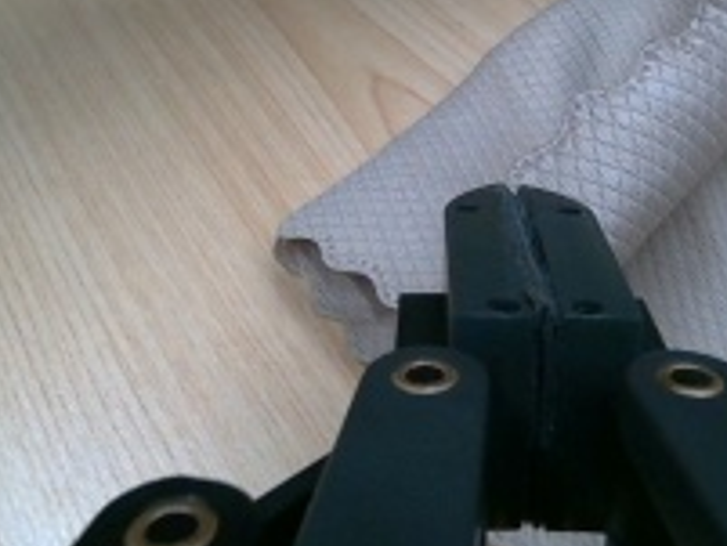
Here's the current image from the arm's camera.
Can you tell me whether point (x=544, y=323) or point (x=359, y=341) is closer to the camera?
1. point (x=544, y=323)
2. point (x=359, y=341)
1
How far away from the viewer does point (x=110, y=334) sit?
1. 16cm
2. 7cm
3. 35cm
1
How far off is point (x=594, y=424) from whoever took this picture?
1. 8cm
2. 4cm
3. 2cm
1
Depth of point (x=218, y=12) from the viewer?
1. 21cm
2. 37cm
1
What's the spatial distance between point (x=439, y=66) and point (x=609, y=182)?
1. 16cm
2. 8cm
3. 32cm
2
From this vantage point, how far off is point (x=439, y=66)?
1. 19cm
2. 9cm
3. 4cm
1
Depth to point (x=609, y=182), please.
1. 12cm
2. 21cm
1
